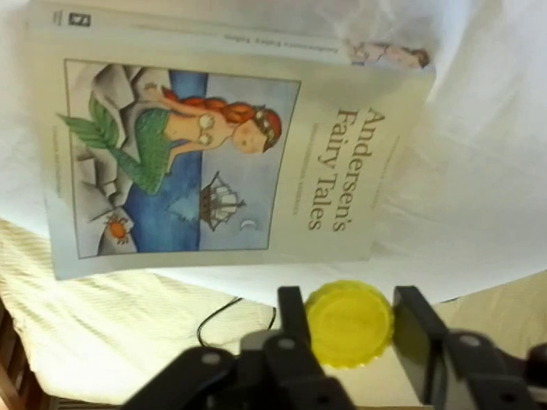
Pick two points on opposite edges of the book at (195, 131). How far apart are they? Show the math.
Physical span ~ 20.2 cm
Endpoints: (39, 140), (417, 119)
Apparent span = sqrt((417 - 39)**2 + (140 - 119)**2) = 379 px
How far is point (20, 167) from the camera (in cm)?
30.2
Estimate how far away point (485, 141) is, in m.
0.328
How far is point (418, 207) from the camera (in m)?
0.353
